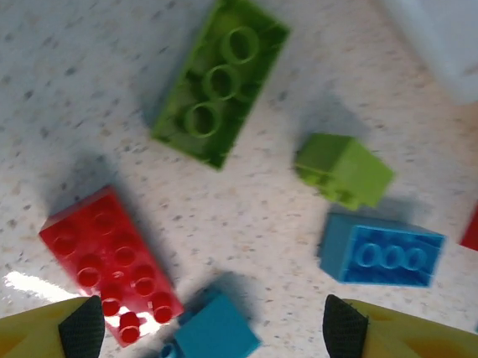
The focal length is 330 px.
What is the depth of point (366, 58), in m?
0.166
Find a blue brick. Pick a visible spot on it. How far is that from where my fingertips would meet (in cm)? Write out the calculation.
Where the fingertips would meet: at (214, 314), depth ≈ 9.3 cm
Blue brick: at (365, 250), depth ≈ 16.9 cm
Ahead = object depth - fingertip depth = 16.9 - 9.3 = 7.6 cm
Right of the fingertips ≈ 8.0 cm
Down from the fingertips ≈ -0.5 cm
Straight-line distance = √(ahead² + right² + down²) = √(7.6² + 8.0² + (-0.5)²) = 11.0 cm
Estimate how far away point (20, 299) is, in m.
0.144
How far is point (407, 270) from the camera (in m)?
0.181
